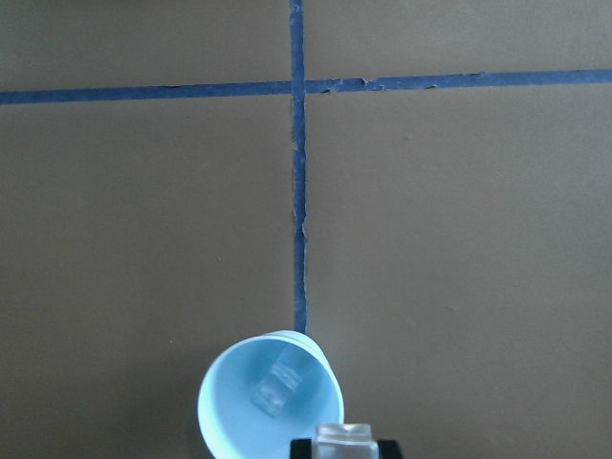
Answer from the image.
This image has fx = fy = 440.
What is the distance between the camera and the spot at pixel (x=319, y=130)?
=> 32.7 centimetres
How far is the spot at pixel (x=170, y=423) from me, looking through this camera?
=> 31.9 centimetres
Give me the depth of the spot at pixel (x=138, y=224).
=> 33.1 centimetres
From this vantage point, how far off is the spot at pixel (x=162, y=108)?
=> 33.6 centimetres
What's the depth to the spot at pixel (x=444, y=71)?
=> 32.4 centimetres
From the camera's point of view, is the spot at pixel (x=42, y=236) more than 40 centimetres away? (yes/no)
=> no
what is distance of the spot at pixel (x=186, y=381) to the camera
=> 32.1 centimetres
